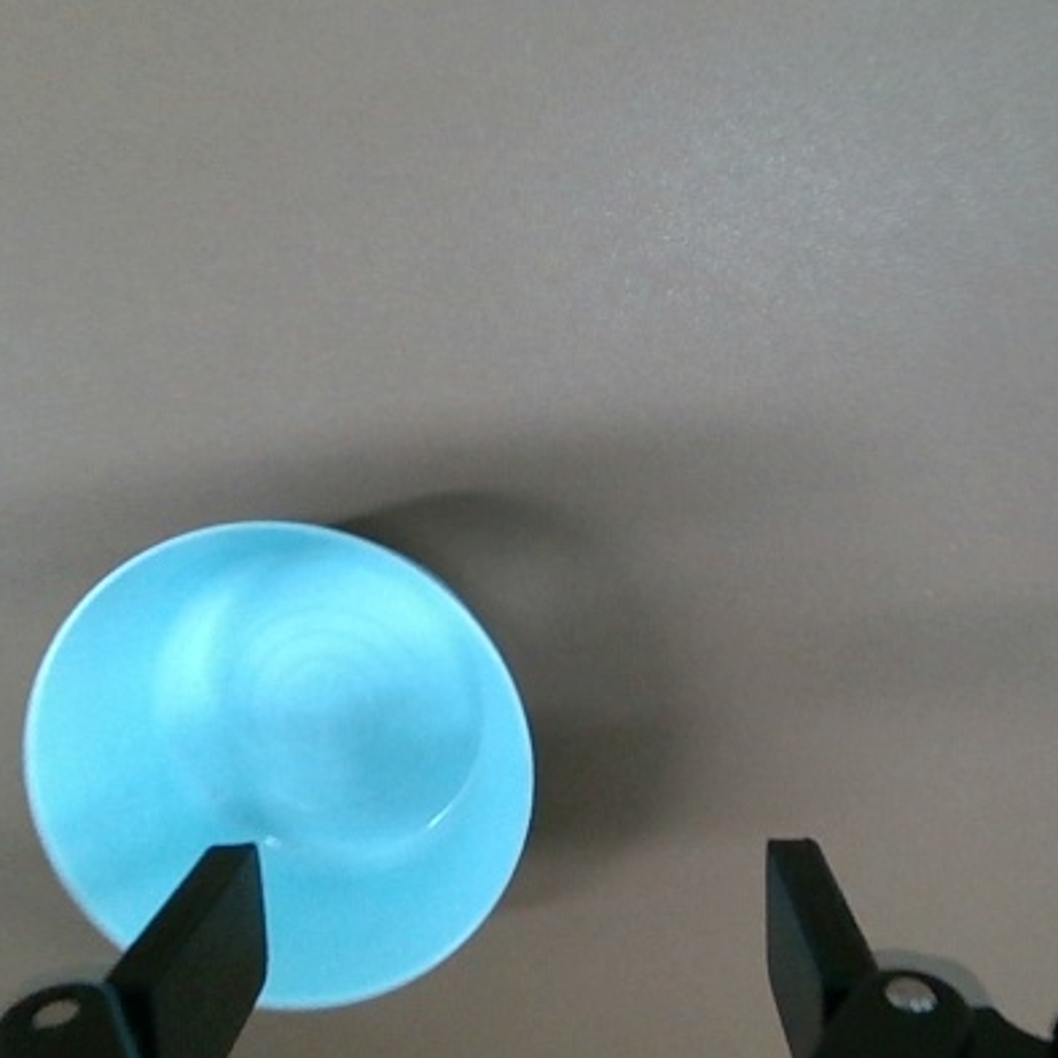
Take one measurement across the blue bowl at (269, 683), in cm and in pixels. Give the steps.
True size ≈ 12.2 cm
Edge pixels: (44, 658), (516, 859)
Size in the image = √((516 − 44)² + (859 − 658)²) = 513 px
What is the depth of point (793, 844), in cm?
15.0
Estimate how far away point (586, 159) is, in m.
0.260
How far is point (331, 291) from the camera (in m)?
0.268
